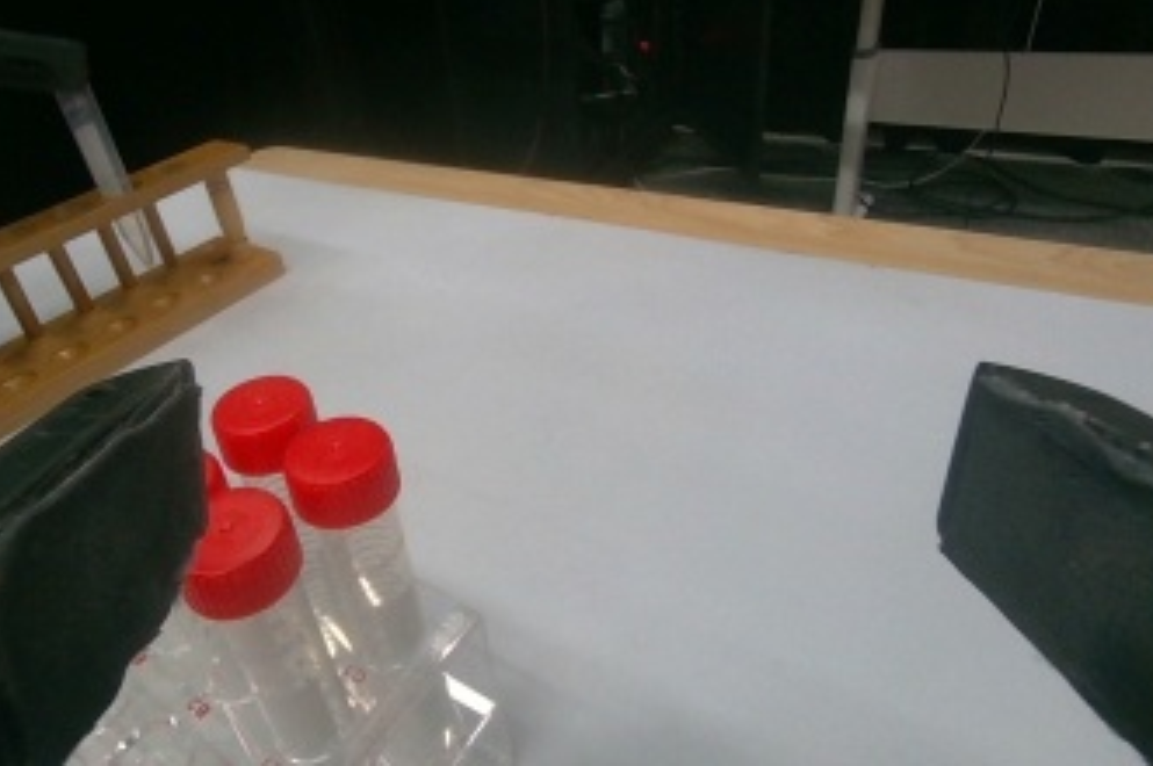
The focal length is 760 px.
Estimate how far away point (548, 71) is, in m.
1.58
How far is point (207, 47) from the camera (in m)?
1.45
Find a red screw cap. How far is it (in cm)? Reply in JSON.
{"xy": [266, 409], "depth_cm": 15.5}
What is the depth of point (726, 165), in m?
2.07
